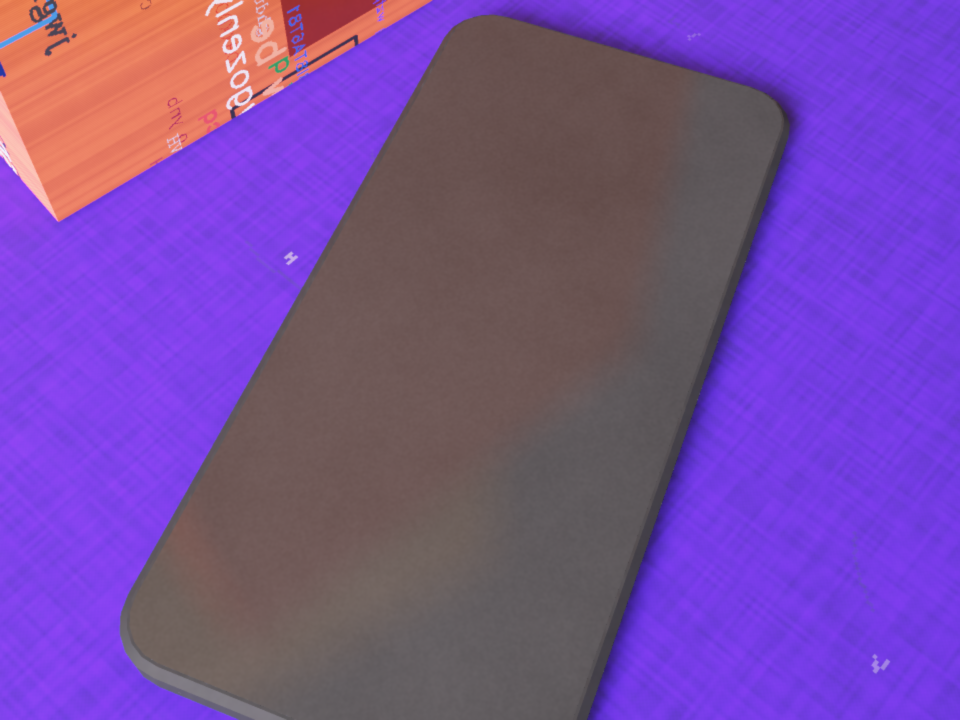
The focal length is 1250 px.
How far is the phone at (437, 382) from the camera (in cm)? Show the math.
Actual size ≈ 7.5 cm
Edges: (279, 328), (674, 465)
Size in pixels = √((674 - 279)² + (465 - 328)²) = 418 px
Depth = focal length × actual size / size in pixels = 1250 × 7.5 / 418 = 22.4 cm
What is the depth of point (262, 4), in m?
0.248
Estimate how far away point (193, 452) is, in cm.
22.4
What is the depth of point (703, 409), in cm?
23.0
